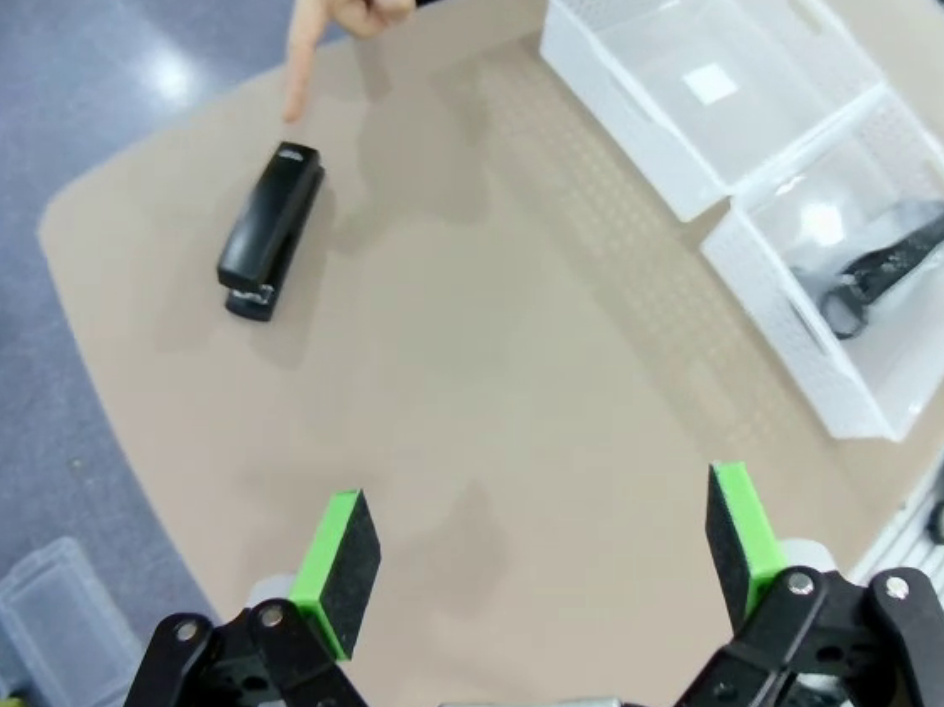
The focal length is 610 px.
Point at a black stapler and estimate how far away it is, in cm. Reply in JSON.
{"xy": [266, 234], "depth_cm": 35.5}
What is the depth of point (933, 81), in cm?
61.4
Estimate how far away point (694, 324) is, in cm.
44.1
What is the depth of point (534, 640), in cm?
35.8
